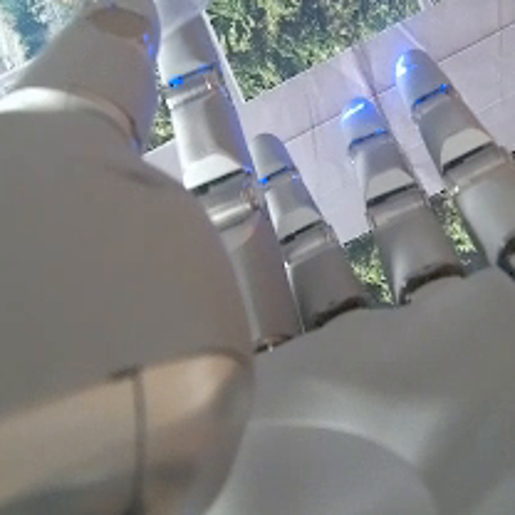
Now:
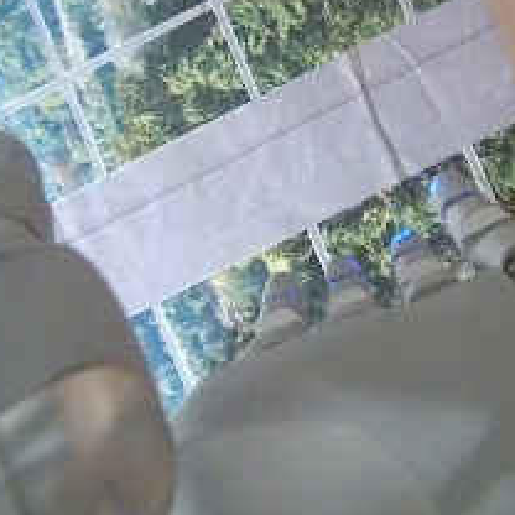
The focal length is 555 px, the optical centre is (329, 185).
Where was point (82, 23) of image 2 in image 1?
[19, 14]
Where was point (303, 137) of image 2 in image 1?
[299, 151]
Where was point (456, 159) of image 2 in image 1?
hidden
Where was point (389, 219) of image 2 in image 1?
hidden
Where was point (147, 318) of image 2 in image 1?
hidden
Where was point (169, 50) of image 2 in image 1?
hidden
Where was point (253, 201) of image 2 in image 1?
hidden
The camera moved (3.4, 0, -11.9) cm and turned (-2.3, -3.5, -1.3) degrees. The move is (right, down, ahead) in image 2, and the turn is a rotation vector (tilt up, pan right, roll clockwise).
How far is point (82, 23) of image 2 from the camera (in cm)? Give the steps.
Same point in image 1: (19, 14)
Lens distortion: small, but non-square pixels can throw off triangulation
Depth ≈ 64.5 cm
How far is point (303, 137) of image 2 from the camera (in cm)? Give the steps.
Same point in image 1: (299, 151)
Lens distortion: small
Without the rotation = (299, 151) rotated by (2.3, 3.5, 1.3) degrees = (334, 128)
Shift in x = 334 − 303 = 31 px
Pixels from centre = 334 − 329 = 5 px
Depth = (focal length × move right − pixels from centre × move ahead) ÷ shift = (555 × 3.4 − 5 × (-11.9)) ÷ 31 = (1887 − (-59.5)) ÷ 31 = 1946.5 ÷ 31 = 62.8 cm
